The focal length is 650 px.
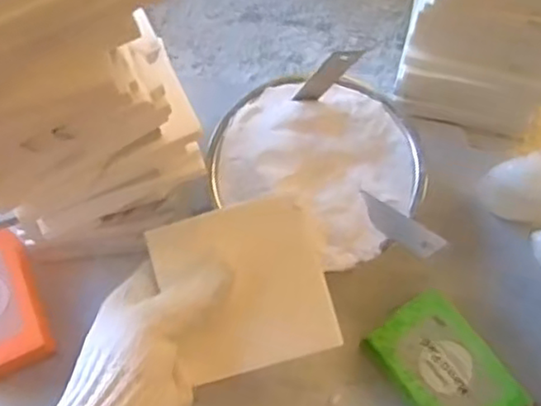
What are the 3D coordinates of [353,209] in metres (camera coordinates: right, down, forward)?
(0.056, 0.005, 0.447)

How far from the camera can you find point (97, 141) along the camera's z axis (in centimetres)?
32.0

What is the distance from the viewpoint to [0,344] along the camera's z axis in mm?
431

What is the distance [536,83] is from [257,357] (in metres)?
0.265

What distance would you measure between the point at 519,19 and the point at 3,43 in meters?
0.300

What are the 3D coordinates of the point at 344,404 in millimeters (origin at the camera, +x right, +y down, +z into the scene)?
(50, 136, 436)

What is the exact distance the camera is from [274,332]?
1.322 feet

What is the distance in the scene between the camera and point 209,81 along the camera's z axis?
554 mm

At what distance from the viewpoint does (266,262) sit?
0.405 m

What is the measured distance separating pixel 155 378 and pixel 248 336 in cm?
6.5

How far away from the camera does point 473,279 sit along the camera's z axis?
0.476 metres

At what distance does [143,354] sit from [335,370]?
146mm

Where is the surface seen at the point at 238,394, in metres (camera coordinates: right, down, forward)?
(-0.022, 0.129, 0.434)

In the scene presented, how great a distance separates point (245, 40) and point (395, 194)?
0.203m

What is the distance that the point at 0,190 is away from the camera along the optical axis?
1.031ft

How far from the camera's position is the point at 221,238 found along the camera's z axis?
407 millimetres

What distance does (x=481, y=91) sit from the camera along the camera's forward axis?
0.482 meters
